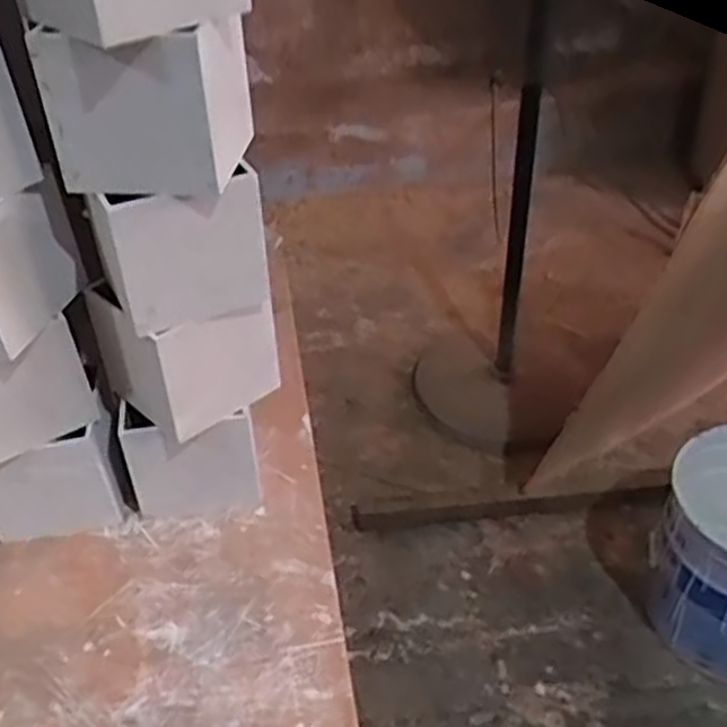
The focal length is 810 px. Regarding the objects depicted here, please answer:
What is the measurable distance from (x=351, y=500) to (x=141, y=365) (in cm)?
101.1

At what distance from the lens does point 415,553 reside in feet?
5.019

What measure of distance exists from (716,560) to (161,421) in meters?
0.866

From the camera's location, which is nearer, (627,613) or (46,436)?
(46,436)

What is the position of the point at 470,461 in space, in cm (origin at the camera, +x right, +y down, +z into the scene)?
(22.1, 20.2, 168.9)

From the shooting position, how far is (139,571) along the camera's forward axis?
709 mm

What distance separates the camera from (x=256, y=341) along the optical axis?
0.700 m

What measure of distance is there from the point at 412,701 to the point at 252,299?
89.5cm

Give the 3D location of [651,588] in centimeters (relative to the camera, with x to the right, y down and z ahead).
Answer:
(47.9, 37.4, 135.6)

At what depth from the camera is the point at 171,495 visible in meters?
0.747

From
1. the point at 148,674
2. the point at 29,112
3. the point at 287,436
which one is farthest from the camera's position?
the point at 287,436

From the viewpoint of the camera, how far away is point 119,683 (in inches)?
24.89

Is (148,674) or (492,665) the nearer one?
(148,674)

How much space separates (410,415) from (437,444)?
10.6 cm

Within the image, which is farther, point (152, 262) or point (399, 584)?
point (399, 584)

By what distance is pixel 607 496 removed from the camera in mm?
1541

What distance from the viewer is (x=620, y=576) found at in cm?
145.3

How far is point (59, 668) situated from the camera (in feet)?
2.110

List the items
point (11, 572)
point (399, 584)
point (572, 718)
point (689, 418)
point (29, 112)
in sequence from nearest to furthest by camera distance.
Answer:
1. point (29, 112)
2. point (11, 572)
3. point (572, 718)
4. point (399, 584)
5. point (689, 418)

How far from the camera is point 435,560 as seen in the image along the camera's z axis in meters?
1.520

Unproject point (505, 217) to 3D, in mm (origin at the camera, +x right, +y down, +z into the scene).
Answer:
(368, -380, 2117)

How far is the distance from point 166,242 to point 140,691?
0.343 metres

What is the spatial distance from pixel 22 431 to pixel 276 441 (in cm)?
25.3
